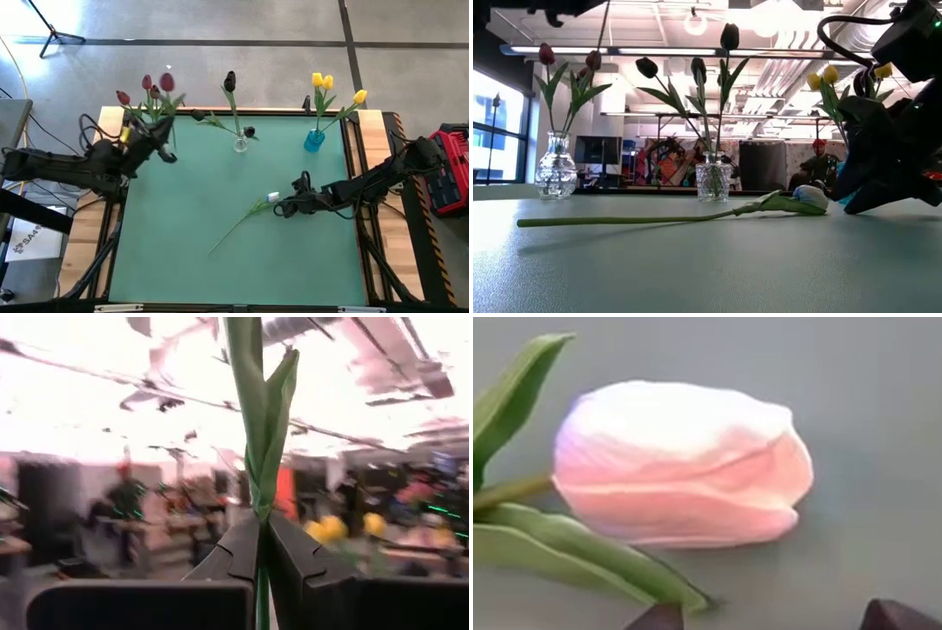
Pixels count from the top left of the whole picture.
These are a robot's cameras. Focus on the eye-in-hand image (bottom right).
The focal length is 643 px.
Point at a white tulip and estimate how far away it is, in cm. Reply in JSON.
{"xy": [682, 465], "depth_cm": 9.5}
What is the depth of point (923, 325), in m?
0.117
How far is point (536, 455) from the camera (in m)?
0.160
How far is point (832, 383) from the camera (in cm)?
12.5
